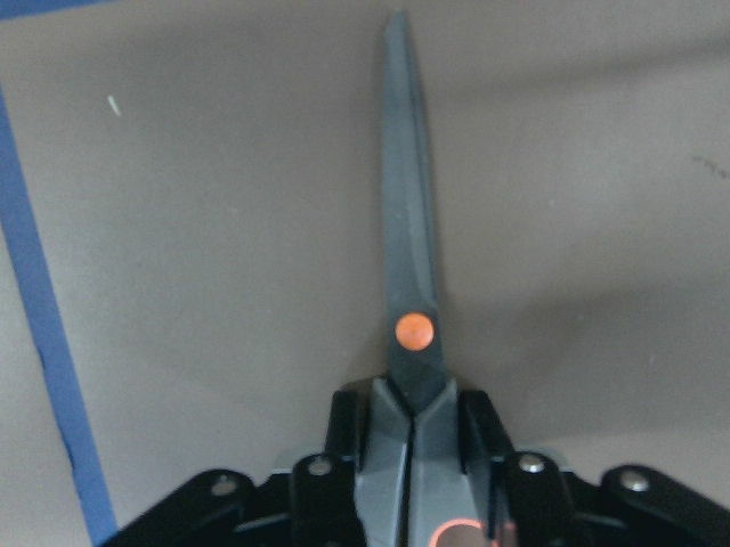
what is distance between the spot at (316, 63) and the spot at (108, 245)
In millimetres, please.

81

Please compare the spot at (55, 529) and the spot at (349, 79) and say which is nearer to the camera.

spot at (349, 79)

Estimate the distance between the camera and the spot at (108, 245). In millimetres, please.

156

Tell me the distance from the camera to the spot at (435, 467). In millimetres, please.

146

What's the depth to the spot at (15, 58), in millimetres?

148

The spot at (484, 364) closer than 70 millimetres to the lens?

No

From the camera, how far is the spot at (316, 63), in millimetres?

145

